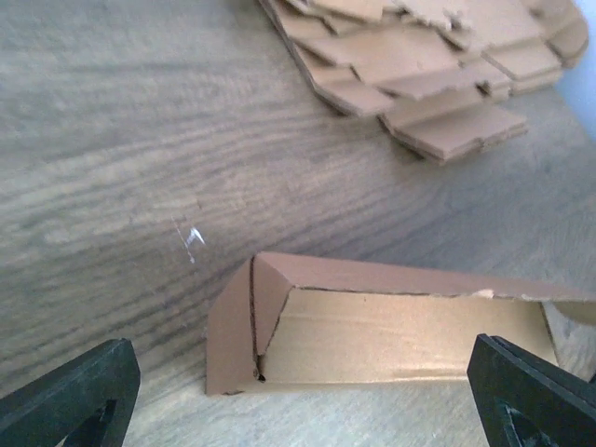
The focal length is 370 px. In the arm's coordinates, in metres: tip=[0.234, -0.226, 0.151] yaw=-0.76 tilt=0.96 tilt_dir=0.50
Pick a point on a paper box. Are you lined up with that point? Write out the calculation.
Paper box: pixel (301, 321)
Where the gripper would land if it went straight down: (246, 375)
Offset right in the picture ≈ 0.018 m
Offset up in the picture ≈ 0.020 m
Picture right, in the arm's axes = (cos(yaw), sin(yaw)) = (cos(-0.76), sin(-0.76)) = (0.725, -0.689)
Picture up, in the arm's axes = (-sin(yaw), cos(yaw)) = (0.689, 0.725)
Move = offset right * picture right + offset up * picture up = 0.018 * (0.725, -0.689) + 0.020 * (0.689, 0.725) = (0.027, 0.002) m
Goal = tip + move = (0.234, -0.226) + (0.027, 0.002) = (0.261, -0.224) m
Length of the move = sqrt(0.027^2 + 0.002^2) = 0.027 m
Lined up (within 0.02 m)? 0.027 >= 0.02, so no
